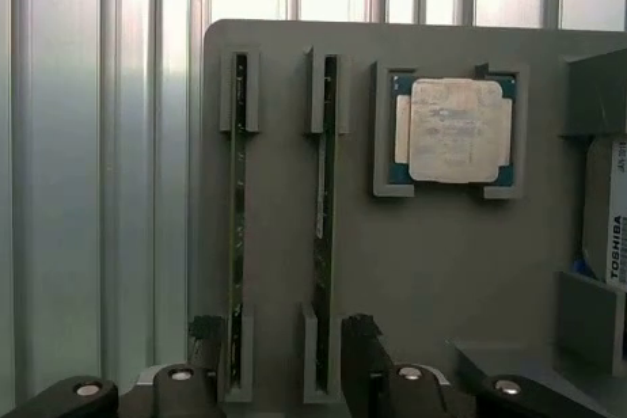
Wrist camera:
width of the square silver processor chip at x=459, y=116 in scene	4 cm
